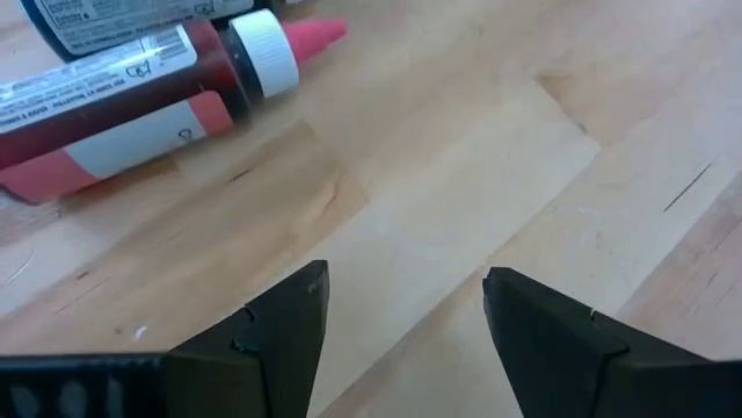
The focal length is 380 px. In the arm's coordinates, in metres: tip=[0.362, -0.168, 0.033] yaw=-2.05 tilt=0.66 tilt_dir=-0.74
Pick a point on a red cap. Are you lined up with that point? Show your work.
Red cap: pixel (313, 34)
Spot straight below the gripper: (389, 286)
Offset right in the image ≈ -0.030 m
Offset up in the image ≈ 0.087 m
Image right, in the arm's axes = (cos(yaw), sin(yaw)) = (cos(-2.05), sin(-2.05)) = (-0.461, -0.887)
Image up, in the arm's axes = (-sin(yaw), cos(yaw)) = (0.887, -0.461)
Move = offset right * image right + offset up * image up = -0.030 * (-0.461, -0.887) + 0.087 * (0.887, -0.461) = (0.091, -0.013) m
New position = tip + move = (0.362, -0.168) + (0.091, -0.013) = (0.453, -0.181) m
Length of the move = sqrt(0.091^2 + (-0.013)^2) = 0.092 m
Lined up (within 0.02 m)? 0.092 >= 0.02, so no
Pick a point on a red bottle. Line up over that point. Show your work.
Red bottle: pixel (155, 93)
Spot straight below the gripper: (389, 286)
Offset right in the image ≈ -0.076 m
Offset up in the image ≈ 0.053 m
Image right, in the arm's axes = (cos(yaw), sin(yaw)) = (cos(-2.05), sin(-2.05)) = (-0.461, -0.887)
Image up, in the arm's axes = (-sin(yaw), cos(yaw)) = (0.887, -0.461)
Move = offset right * image right + offset up * image up = -0.076 * (-0.461, -0.887) + 0.053 * (0.887, -0.461) = (0.082, 0.043) m
New position = tip + move = (0.362, -0.168) + (0.082, 0.043) = (0.444, -0.125) m
Length of the move = sqrt(0.082^2 + 0.043^2) = 0.093 m
Lined up before the move (within 0.02 m)? 0.093 >= 0.02, so no
